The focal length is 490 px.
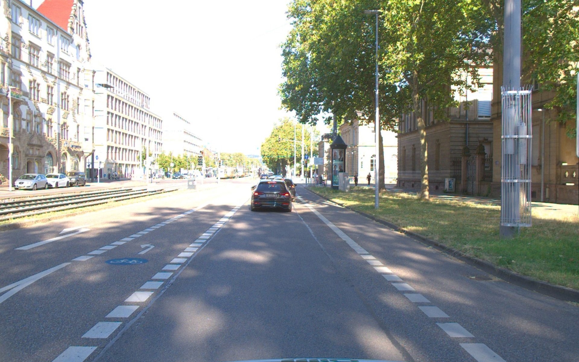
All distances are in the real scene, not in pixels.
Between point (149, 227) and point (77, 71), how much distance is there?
59038 millimetres

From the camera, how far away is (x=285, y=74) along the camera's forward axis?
4014 cm

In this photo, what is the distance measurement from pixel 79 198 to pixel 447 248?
26.9 meters

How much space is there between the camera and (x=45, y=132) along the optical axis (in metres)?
56.7

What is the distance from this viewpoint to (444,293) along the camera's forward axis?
6764 millimetres

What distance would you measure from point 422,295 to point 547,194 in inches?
824

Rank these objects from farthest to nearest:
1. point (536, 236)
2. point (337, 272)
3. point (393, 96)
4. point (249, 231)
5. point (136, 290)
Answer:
point (393, 96) → point (249, 231) → point (536, 236) → point (337, 272) → point (136, 290)

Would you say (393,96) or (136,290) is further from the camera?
(393,96)

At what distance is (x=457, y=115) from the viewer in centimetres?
3832

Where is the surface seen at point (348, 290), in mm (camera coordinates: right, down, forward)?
(771, 1510, 6888)

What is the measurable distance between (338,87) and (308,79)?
2.39 meters

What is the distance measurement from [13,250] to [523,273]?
31.3 feet

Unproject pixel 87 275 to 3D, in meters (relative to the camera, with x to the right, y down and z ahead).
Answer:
(-3.21, 1.44, 7.57)

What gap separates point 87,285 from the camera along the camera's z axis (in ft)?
22.4

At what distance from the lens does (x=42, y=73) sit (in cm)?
5585

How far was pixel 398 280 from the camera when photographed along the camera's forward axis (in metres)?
7.63

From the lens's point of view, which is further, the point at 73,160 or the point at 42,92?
the point at 73,160

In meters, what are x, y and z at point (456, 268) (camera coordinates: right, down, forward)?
(2.94, 1.56, 8.84)

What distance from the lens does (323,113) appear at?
35.4m

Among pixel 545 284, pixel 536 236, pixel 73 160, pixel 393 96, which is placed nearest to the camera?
pixel 545 284

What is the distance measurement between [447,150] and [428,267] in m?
31.7

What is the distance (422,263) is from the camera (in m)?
9.23

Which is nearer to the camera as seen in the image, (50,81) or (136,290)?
(136,290)
